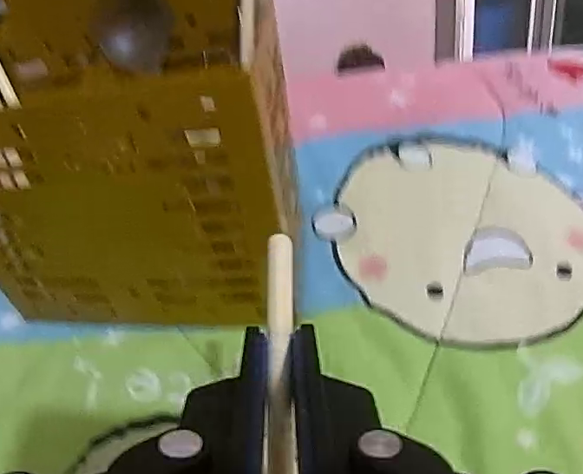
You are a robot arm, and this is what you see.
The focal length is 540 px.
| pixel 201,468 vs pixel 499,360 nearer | Pixel 201,468. |
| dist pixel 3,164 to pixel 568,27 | 1.548m. |
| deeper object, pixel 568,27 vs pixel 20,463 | Pixel 568,27. |
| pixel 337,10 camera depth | 1.184m. |
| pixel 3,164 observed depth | 0.185m. |
